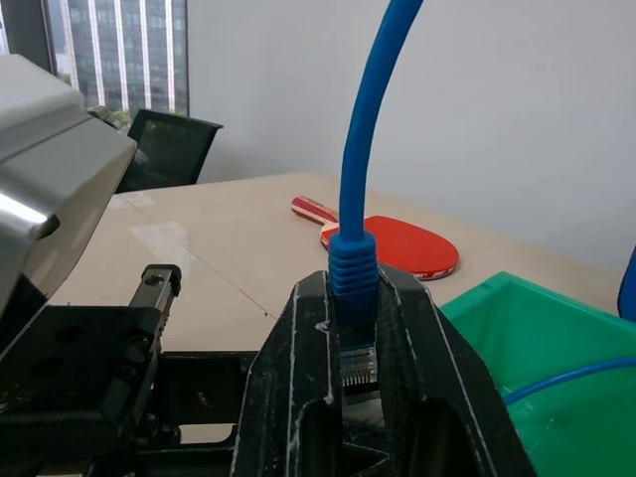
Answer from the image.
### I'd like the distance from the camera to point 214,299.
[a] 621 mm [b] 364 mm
b

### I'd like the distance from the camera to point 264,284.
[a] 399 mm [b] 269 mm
a

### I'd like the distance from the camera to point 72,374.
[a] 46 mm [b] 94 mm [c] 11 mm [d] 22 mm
b

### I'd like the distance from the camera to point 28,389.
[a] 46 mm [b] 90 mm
b

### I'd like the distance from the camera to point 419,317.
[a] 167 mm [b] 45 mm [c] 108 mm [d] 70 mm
d

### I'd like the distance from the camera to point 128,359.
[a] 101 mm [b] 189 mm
a

